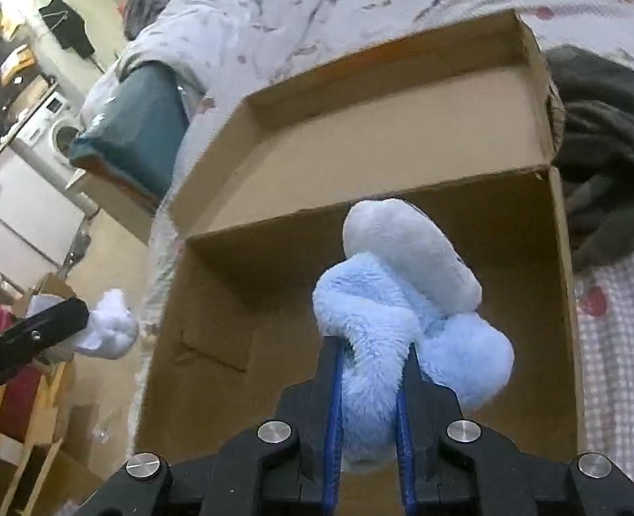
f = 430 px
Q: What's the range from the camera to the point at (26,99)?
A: 94.3 in
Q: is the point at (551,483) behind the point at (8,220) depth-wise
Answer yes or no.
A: No
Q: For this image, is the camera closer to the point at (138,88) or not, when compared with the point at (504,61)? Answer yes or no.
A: No
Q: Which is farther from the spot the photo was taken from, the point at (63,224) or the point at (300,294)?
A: The point at (63,224)
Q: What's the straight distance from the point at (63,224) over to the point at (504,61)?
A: 114.5 in
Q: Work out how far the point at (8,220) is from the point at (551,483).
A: 112.8 in
